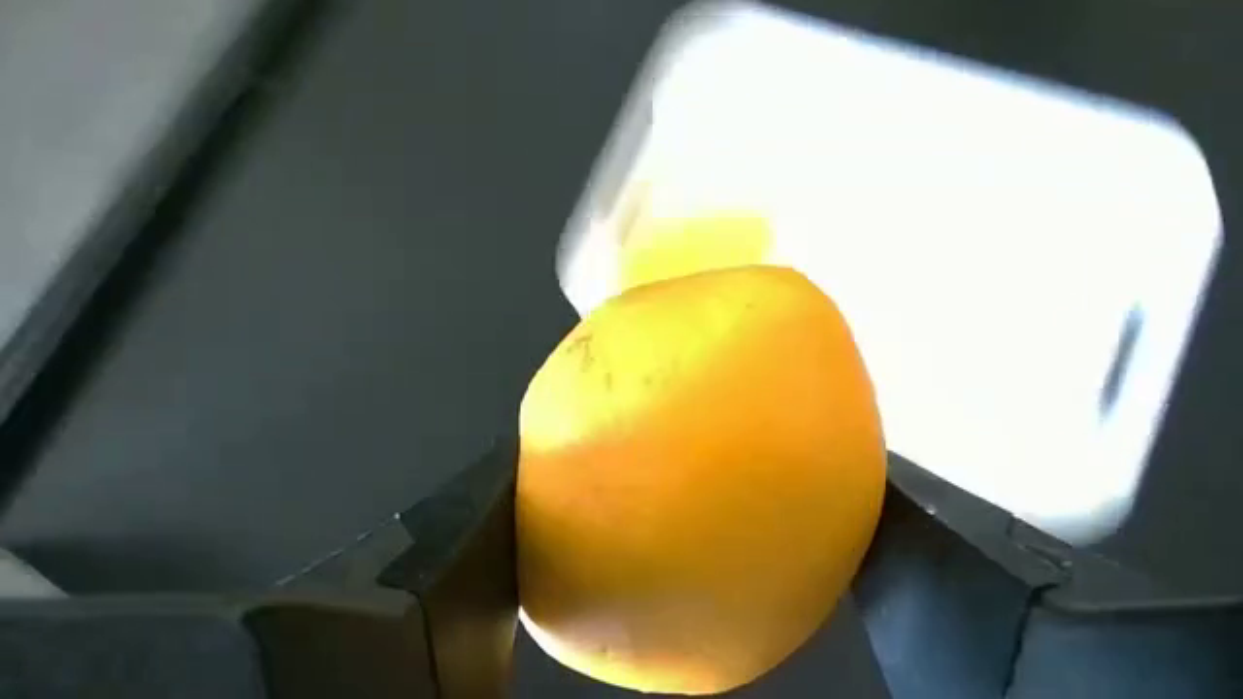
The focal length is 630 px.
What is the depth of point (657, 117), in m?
0.34
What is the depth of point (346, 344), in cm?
33.1
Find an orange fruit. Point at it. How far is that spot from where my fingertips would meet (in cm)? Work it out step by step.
Where the fingertips would meet: pixel (685, 465), depth ≈ 11.0 cm
Orange fruit: pixel (702, 463), depth ≈ 7.7 cm
Ahead = object depth - fingertip depth = 7.7 - 11.0 = -3.3 cm
Right of the fingertips ≈ -0.1 cm
Down from the fingertips ≈ -0.6 cm
Total distance = √(ahead² + right² + down²) = √((-3.3)² + (-0.1)² + (-0.6)²) = 3.4 cm
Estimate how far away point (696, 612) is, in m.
0.08
